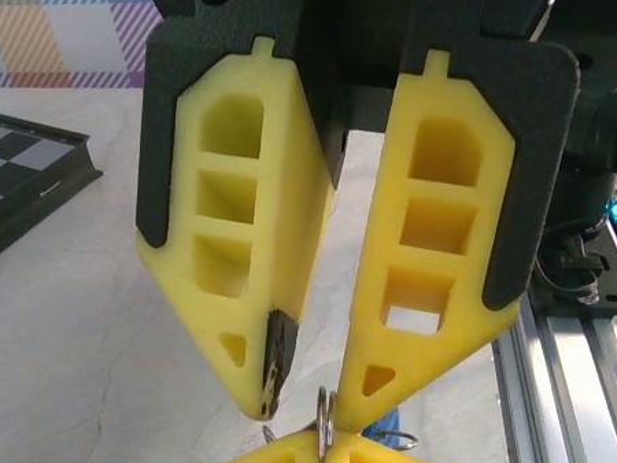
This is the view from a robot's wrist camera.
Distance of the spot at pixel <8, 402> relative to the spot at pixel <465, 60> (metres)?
0.352 metres.
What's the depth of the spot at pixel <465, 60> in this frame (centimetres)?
8.2 centimetres.
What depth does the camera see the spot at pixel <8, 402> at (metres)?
0.332 metres.
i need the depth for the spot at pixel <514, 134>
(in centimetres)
8.1 centimetres.
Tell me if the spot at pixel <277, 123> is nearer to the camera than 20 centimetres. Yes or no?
Yes.
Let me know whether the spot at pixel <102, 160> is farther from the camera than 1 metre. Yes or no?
No.
